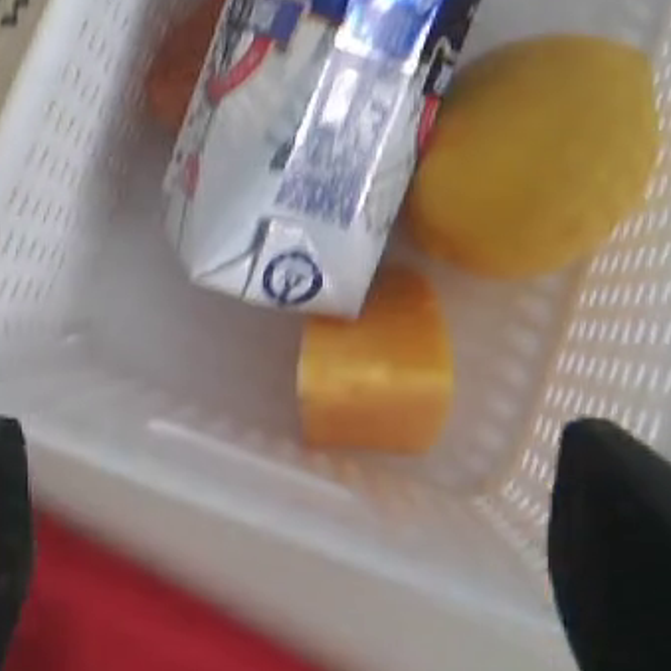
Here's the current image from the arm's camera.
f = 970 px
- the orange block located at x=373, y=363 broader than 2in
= nope
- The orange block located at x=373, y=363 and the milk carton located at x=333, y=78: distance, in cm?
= 6.2
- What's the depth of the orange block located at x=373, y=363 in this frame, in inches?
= 8.4
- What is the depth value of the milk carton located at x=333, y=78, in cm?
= 20.7
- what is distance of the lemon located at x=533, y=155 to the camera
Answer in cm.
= 22.3
